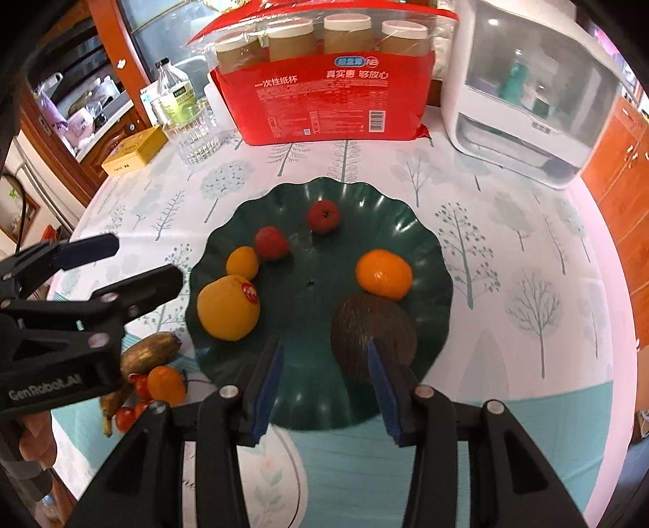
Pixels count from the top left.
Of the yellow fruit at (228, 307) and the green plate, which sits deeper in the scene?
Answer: the green plate
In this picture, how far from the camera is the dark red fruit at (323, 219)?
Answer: 23.1 cm
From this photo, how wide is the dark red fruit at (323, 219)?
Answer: 3.2 cm
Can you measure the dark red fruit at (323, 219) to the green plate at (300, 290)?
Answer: 7.1 cm
